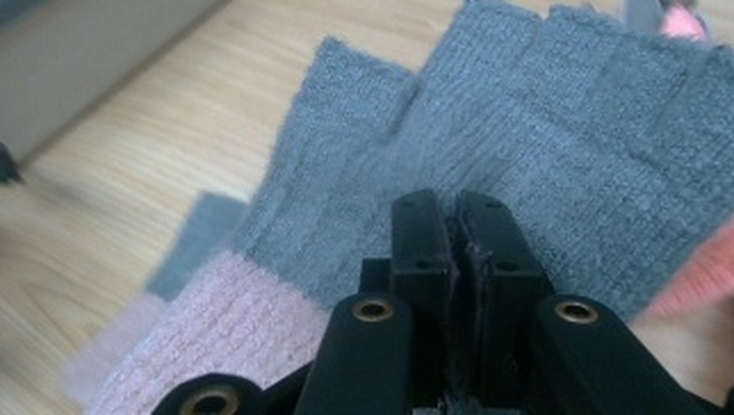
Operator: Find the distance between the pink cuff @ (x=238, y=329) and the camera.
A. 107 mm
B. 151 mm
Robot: A
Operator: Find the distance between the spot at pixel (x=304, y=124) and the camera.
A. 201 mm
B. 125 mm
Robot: B
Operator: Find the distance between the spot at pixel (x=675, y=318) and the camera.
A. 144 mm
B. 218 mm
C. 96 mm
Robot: B
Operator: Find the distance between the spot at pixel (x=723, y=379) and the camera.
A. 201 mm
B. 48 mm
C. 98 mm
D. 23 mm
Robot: A
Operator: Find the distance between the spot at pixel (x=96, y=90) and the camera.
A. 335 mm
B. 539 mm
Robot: A
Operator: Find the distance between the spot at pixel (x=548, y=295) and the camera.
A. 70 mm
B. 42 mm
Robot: A
